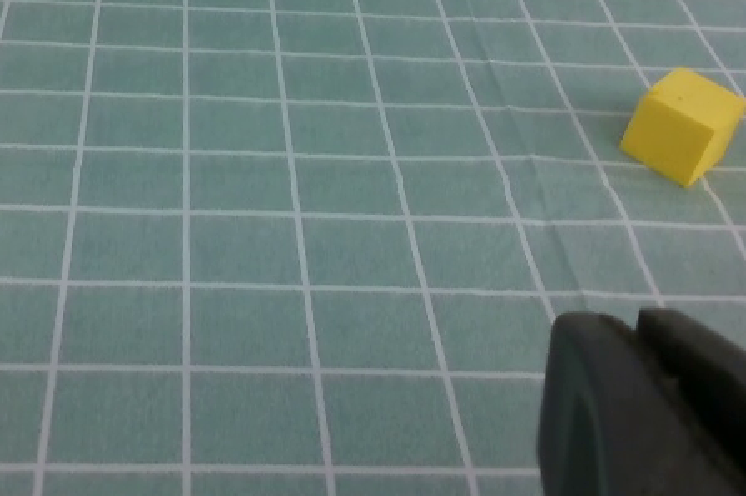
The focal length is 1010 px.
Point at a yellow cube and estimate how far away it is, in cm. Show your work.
Pixel: (681, 127)
Opposite edges: (659, 171), (706, 79)
Span in pixels = √((706 − 659)² + (171 − 79)²) = 103 px
Real span ≈ 4.8 cm
Depth = focal length × real span / span in pixels = 1010 × 4.8 / 103 = 47.1 cm
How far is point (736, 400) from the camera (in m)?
0.093
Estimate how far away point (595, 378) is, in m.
0.098
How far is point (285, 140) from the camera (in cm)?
47.9
